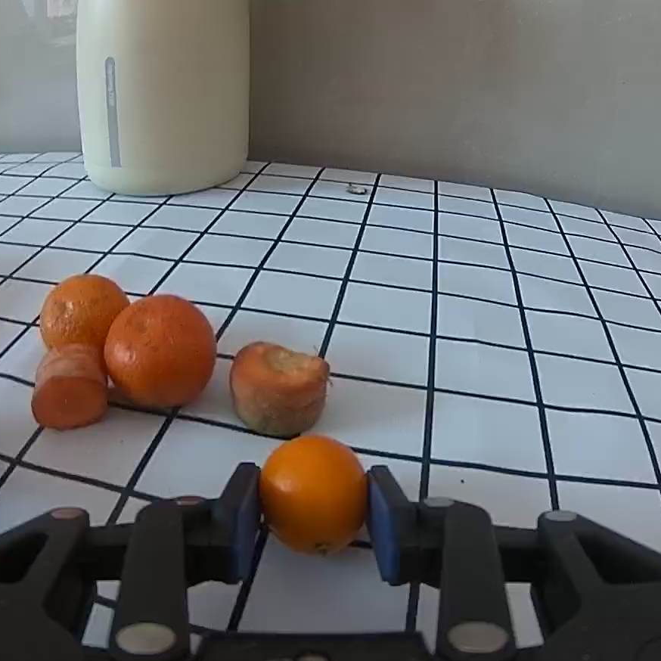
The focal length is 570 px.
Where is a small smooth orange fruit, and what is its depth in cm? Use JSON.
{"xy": [314, 493], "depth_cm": 12.9}
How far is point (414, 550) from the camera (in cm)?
9.7
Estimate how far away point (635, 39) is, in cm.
36.5
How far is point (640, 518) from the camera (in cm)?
17.1
